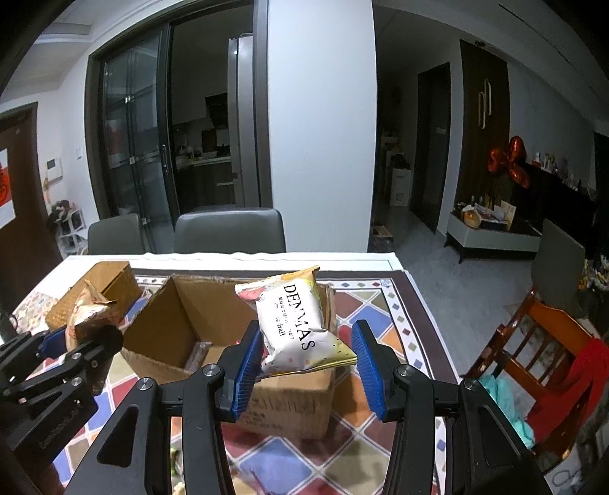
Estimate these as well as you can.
Operator: I want the one farther from the camera, point 393,226 or point 256,130. Reply in plain English.
Robot: Point 393,226 is the more distant one.
Operator: Find the real distance, not the image one, between point 380,195 and point 257,240. No need to be exact. Reply in plain English.
Robot: My estimate is 10 feet.
Operator: Which is farther from the spot the photo was taken from, point 249,136 or point 257,240? Reply in plain English.
Robot: It's point 249,136.
Operator: In three-dimensional space, how far apart are point 298,124 and point 249,136? No need to be exact. Reply in plain English.
Robot: About 1 foot, straight-line.
Operator: Measure how far point 256,130 and point 393,226 are from each other. No need to be exact. Reply in plain English.
Robot: roughly 7 feet
